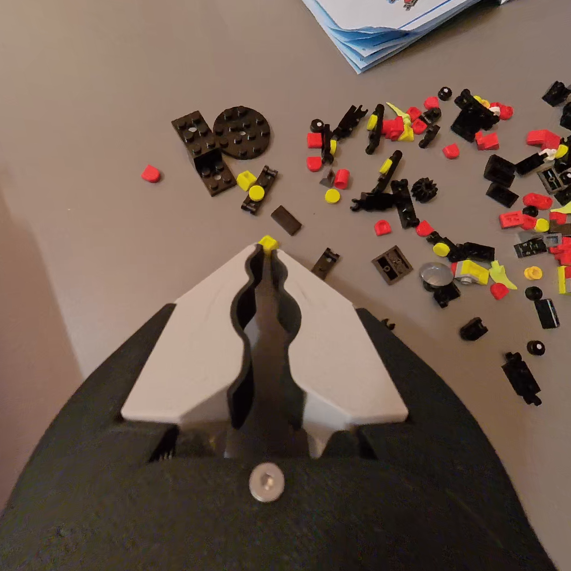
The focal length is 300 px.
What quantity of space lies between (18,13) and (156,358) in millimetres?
226

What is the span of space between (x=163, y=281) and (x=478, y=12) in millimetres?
279

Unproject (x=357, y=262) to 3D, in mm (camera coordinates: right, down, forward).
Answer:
(38, -13, 161)

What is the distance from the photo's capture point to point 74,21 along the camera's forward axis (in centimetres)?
16.3

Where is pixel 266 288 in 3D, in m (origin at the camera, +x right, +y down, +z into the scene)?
(-0.010, 0.001, 0.151)

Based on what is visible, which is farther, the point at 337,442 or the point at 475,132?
the point at 475,132

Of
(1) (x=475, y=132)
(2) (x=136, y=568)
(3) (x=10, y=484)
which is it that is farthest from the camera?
(1) (x=475, y=132)

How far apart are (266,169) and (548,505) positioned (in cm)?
21.8

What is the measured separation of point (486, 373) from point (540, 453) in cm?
4.5

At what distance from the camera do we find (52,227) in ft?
0.459

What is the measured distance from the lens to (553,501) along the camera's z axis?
152 millimetres

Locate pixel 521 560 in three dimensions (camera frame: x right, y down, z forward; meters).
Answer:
(0.036, 0.042, 0.047)

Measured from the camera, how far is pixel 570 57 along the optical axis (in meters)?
0.214

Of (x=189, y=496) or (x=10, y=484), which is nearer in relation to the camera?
(x=189, y=496)

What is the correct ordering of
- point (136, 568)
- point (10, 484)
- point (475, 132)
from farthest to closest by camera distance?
point (475, 132) > point (10, 484) > point (136, 568)

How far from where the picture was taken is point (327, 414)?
0.068 meters

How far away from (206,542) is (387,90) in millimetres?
228

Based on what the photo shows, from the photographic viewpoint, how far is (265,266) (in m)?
0.123

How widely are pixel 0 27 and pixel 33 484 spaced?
237 mm

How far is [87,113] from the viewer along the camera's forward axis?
0.504 ft

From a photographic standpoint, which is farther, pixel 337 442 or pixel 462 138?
pixel 462 138

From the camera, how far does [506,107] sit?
0.624 feet

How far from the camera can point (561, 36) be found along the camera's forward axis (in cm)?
21.6
